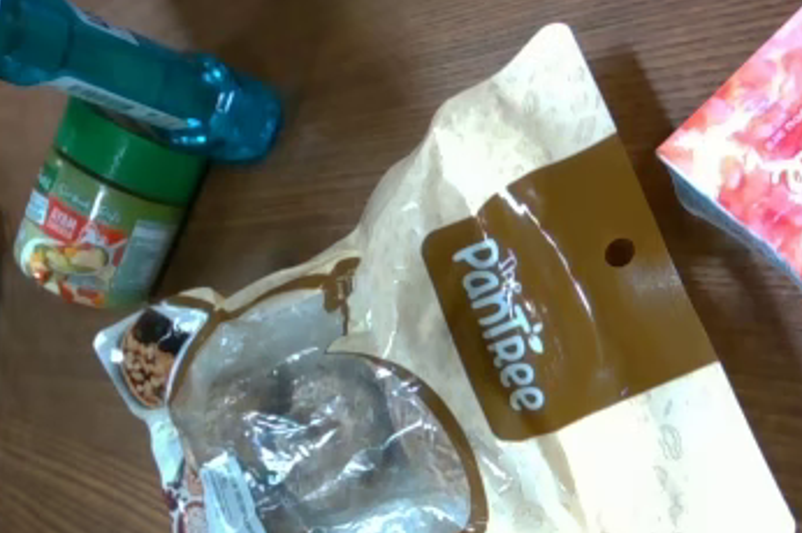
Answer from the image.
Query: will need to grip the green-lidded jar at (117, 181), how wide is it
Result: Something like 64 mm.
